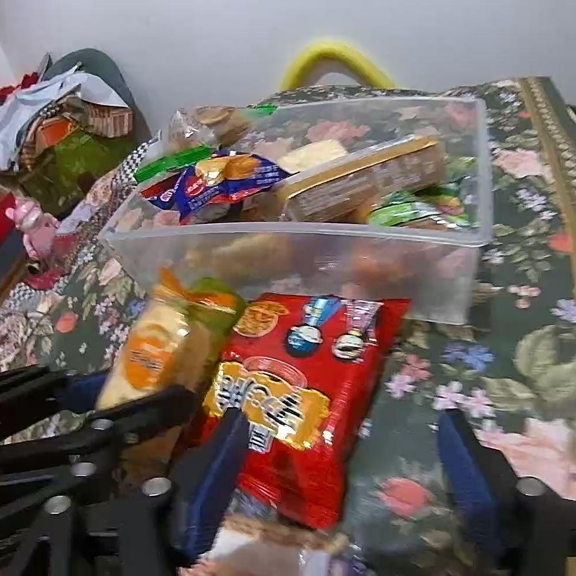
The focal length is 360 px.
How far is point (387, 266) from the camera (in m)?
0.167
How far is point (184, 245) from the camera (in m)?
0.194
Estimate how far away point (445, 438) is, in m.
0.099
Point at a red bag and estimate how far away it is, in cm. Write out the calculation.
Position in the image: (301, 361)
Edges: (217, 367), (364, 415)
Size in pixels = √((364 - 217)² + (415 - 367)²) = 155 px
Physical size ≈ 7.4 cm
Distance = focal length × physical size / size in pixels = 360 × 7.4 / 155 = 17.2 cm
